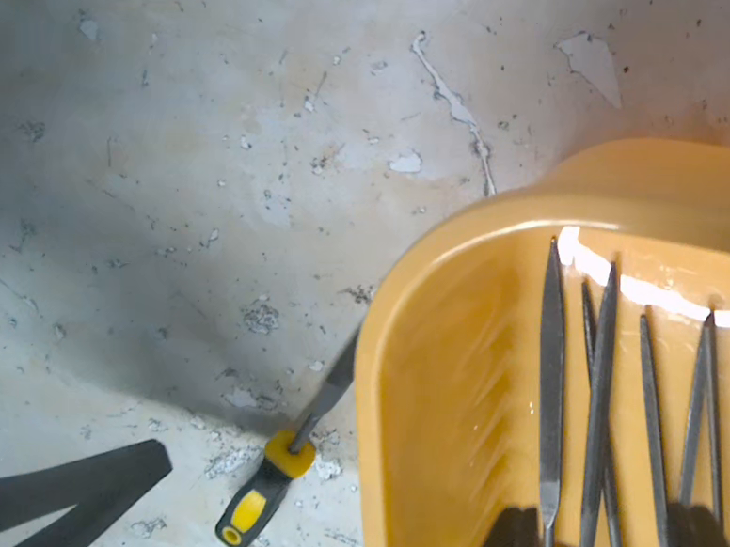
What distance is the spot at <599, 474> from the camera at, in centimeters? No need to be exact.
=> approx. 19 centimeters
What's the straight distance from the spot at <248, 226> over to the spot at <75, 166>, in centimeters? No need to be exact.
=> approx. 7 centimeters
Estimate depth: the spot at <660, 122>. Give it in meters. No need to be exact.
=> approx. 0.14 meters
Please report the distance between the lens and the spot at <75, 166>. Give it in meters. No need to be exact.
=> approx. 0.26 meters
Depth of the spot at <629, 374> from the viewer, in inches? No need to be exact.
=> approx. 7 inches
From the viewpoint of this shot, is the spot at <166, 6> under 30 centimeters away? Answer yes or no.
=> yes
